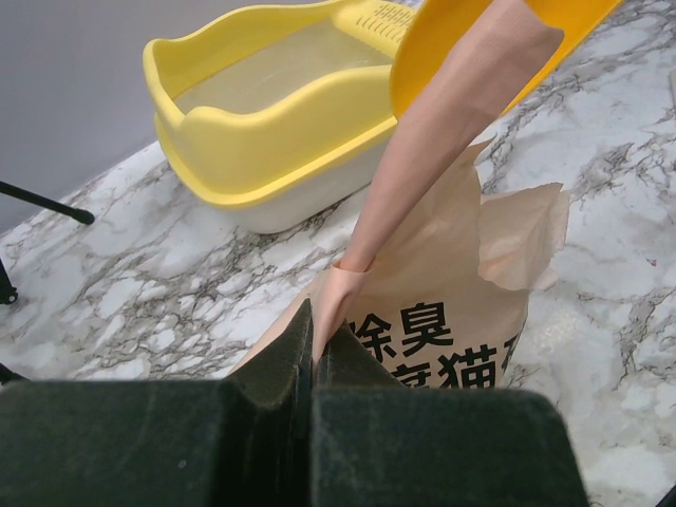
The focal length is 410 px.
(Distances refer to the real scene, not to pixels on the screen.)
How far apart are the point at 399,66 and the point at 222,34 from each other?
1.393ft

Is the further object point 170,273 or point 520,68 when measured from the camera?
point 170,273

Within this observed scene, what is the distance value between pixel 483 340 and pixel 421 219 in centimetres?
7.3

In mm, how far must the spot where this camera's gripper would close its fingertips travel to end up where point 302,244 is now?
315

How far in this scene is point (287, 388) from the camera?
2.91 inches

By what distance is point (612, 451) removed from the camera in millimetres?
289

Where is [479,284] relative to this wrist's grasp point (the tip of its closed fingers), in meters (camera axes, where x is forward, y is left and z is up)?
(0.015, -0.061, 0.008)

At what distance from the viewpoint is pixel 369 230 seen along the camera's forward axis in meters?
0.098

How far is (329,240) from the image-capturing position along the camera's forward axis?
1.491 feet

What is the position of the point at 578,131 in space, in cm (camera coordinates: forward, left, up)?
(46.5, -27.0, 14.4)

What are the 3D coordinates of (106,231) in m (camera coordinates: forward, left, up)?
(0.548, 0.313, 0.036)

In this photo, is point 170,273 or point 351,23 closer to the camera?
point 170,273

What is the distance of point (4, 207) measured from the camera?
591mm

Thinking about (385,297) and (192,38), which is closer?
(385,297)

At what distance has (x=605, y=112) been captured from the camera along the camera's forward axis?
47.3cm

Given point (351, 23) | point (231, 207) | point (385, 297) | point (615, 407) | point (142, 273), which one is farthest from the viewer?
point (351, 23)

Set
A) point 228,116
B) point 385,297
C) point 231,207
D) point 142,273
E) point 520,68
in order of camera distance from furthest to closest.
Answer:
point 142,273 > point 231,207 > point 228,116 > point 385,297 > point 520,68

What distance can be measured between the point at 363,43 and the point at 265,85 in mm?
152

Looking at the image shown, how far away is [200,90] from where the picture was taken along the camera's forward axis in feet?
1.805

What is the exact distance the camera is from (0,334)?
48.4 cm

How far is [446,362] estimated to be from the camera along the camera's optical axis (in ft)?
0.577

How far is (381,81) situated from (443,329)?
0.300 meters

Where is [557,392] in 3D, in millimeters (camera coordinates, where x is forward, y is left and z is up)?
(319, -168, -104)

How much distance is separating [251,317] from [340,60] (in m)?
0.402

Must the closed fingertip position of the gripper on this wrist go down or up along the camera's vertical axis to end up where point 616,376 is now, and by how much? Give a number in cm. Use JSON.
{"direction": "down", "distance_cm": 7.2}

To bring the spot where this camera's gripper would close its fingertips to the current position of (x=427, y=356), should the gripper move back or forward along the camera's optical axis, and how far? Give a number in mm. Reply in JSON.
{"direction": "forward", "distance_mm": 22}

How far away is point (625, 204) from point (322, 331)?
0.413 m
